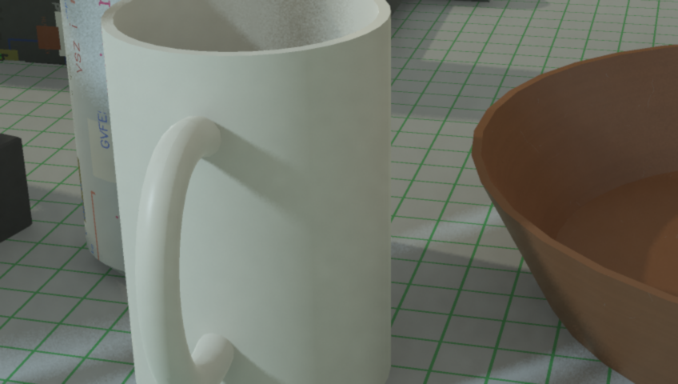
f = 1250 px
The mug at (253,187) sits 30.0 cm from the camera.
Point (309,332) sits 32.0 cm from the camera.
Point (523,268) sits 41.4 cm from the camera.
Point (379,325) sits 34.0 cm from the camera.
Point (554,182) sits 43.9 cm from the camera.
Point (521,116) sits 43.6 cm from the camera.
From the look of it, point (444,83) is 58.6 cm from the camera.
In this image, the depth of point (644,260) is roughly 40.9 cm.
